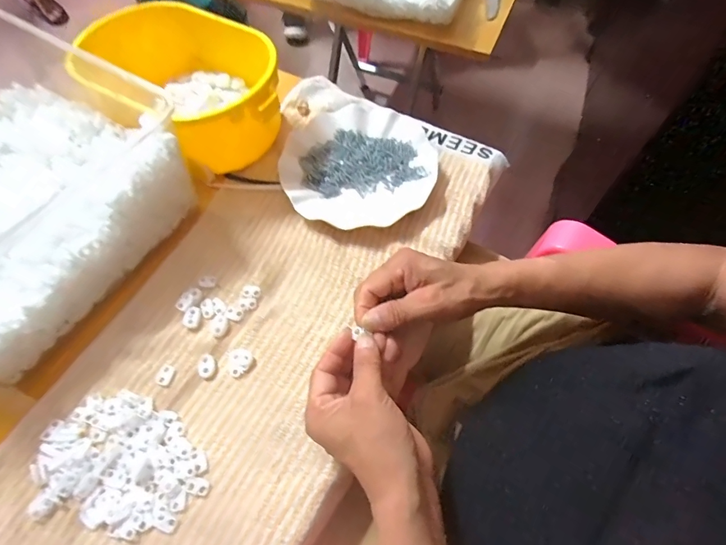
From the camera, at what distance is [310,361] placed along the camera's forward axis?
0.384 m

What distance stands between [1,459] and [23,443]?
1.8 cm

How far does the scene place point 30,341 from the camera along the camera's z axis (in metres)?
0.357

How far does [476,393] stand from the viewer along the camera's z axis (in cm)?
41.2

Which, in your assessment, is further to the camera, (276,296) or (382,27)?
(382,27)

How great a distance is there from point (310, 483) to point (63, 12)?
2091 millimetres

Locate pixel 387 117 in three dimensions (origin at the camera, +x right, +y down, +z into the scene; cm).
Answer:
(3.2, -20.5, 52.3)

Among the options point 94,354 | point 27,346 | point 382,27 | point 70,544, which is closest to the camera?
point 70,544

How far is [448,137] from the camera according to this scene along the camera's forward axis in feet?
1.722

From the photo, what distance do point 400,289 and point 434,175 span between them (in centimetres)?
18.2

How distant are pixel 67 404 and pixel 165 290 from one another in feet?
0.437

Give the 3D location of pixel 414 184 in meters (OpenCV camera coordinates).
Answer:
(0.060, -0.104, 0.467)

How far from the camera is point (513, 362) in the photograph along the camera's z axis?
411mm

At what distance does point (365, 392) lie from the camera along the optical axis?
296 mm

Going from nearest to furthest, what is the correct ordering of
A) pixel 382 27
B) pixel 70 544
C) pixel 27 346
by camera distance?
pixel 70 544, pixel 27 346, pixel 382 27

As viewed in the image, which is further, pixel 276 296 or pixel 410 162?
pixel 410 162

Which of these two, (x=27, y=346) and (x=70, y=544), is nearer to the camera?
(x=70, y=544)

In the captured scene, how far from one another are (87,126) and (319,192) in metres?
0.260

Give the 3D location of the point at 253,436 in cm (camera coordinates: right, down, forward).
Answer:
(-9.7, 14.5, 35.3)

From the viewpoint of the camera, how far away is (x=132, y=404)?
363mm

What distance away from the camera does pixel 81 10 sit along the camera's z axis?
5.334 feet

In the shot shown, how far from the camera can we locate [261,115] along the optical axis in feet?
1.410

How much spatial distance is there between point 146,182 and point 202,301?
0.126 meters
